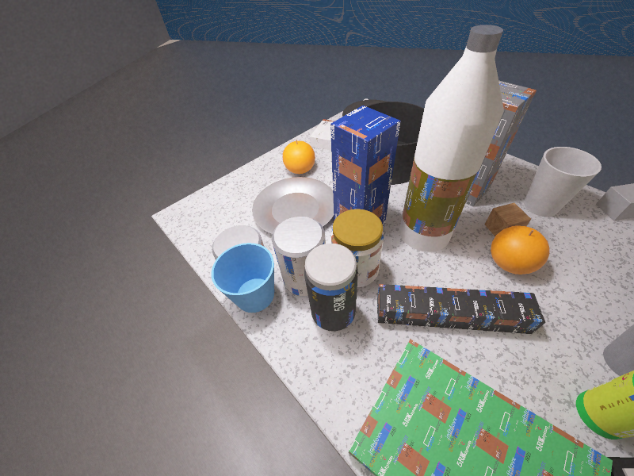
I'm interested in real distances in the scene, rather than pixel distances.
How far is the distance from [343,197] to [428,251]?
0.569 ft

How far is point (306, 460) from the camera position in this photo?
1.01 m

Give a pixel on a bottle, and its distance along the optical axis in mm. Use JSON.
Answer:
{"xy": [452, 143], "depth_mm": 357}

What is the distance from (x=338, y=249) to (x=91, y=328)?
4.969 ft

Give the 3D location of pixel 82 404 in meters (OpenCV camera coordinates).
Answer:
(-0.907, 0.646, 1.169)

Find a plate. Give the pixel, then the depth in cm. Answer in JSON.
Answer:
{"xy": [293, 202], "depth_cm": 61.0}

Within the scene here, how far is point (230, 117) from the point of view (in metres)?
2.56

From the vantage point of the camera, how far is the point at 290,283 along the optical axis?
452 millimetres

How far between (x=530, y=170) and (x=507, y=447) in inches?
21.02

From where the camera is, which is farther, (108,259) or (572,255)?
(108,259)

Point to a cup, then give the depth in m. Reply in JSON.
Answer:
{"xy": [246, 276], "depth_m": 0.489}

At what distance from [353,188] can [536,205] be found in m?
0.35

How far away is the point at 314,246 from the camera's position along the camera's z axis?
1.304 feet

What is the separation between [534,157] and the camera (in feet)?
6.36

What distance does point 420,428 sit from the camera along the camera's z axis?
33.1cm

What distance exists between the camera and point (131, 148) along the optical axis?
2.35 meters

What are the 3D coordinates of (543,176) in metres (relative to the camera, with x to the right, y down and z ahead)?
(0.376, -0.102, 0.501)

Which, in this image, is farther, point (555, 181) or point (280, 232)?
point (555, 181)

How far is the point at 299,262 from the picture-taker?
401 mm

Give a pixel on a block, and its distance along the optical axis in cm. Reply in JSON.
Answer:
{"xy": [506, 218], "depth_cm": 49.5}

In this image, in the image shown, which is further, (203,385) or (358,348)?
(203,385)
